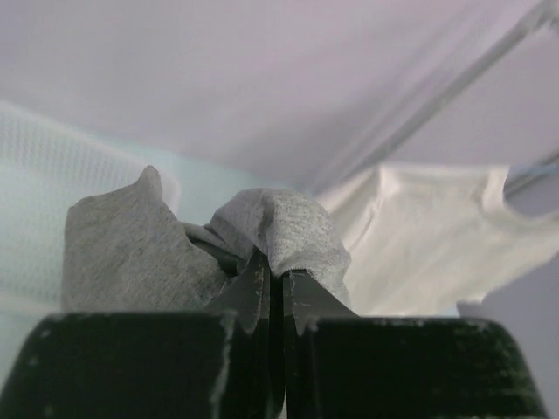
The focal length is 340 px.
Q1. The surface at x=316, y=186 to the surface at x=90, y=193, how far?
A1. roughly 0.493 m

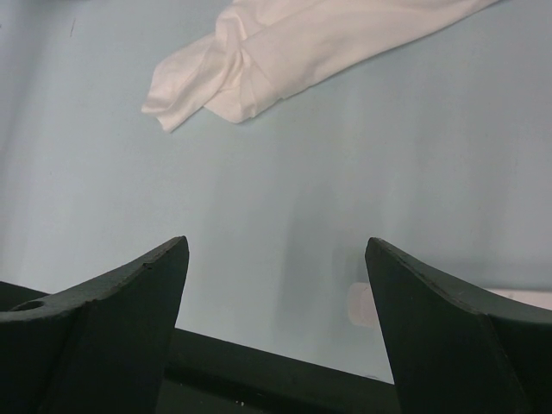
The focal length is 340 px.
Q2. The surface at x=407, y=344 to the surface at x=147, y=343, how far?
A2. roughly 0.081 m

